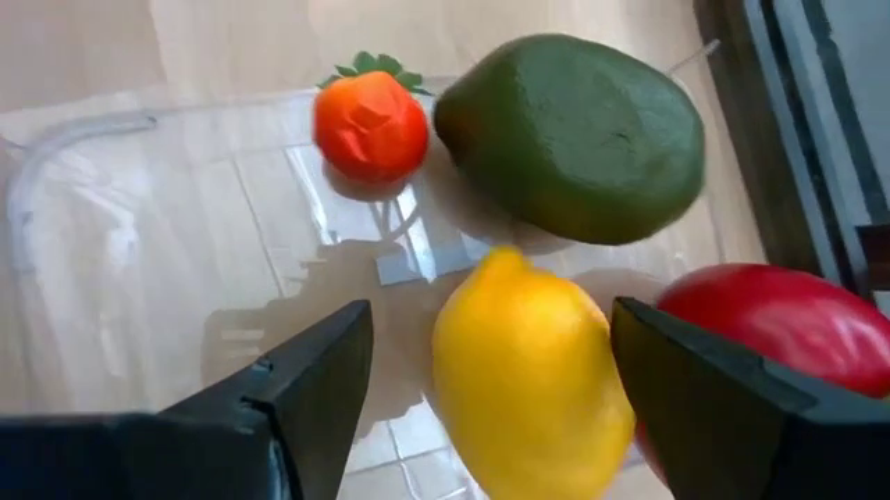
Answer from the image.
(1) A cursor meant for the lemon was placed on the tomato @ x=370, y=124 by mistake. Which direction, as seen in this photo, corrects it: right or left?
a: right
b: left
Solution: a
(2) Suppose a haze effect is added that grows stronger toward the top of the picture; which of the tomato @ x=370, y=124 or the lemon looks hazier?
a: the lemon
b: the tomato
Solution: b
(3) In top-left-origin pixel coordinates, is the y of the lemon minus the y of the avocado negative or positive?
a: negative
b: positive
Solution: b
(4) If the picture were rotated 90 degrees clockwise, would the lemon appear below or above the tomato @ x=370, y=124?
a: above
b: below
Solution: b
